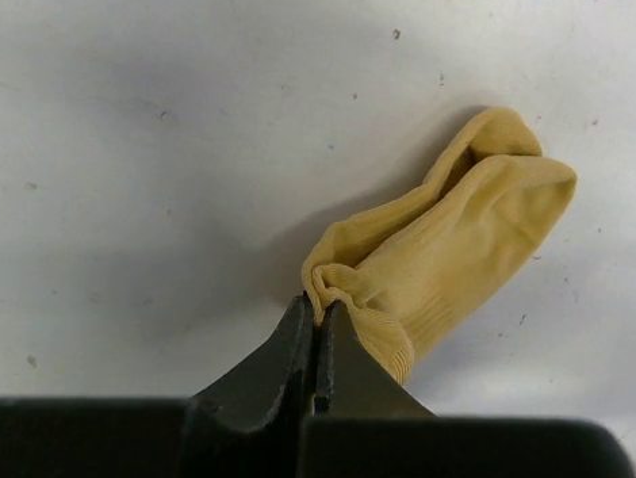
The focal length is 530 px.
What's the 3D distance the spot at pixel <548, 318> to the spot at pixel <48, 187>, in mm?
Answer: 251 mm
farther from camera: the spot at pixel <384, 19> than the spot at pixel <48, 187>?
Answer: yep
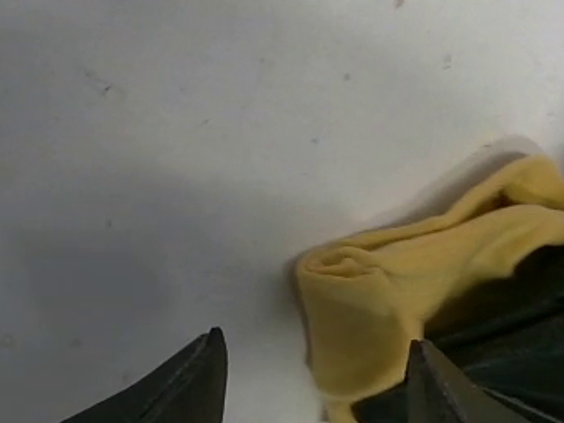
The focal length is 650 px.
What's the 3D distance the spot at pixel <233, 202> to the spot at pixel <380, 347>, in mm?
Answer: 58 mm
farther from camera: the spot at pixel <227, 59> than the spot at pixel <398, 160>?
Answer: nope
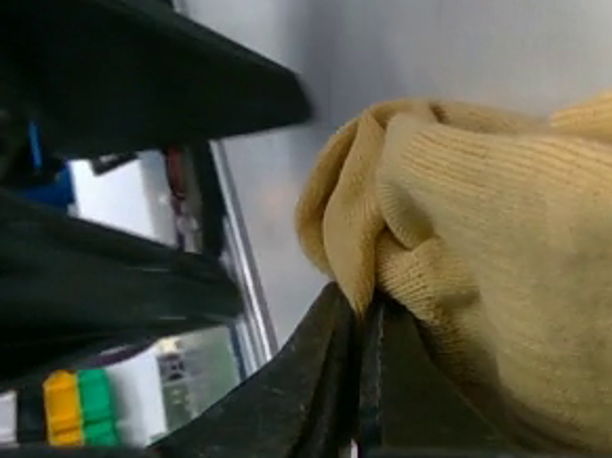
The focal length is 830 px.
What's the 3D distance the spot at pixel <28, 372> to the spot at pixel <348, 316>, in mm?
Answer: 77 mm
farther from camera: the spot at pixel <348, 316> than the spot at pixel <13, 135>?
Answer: nope
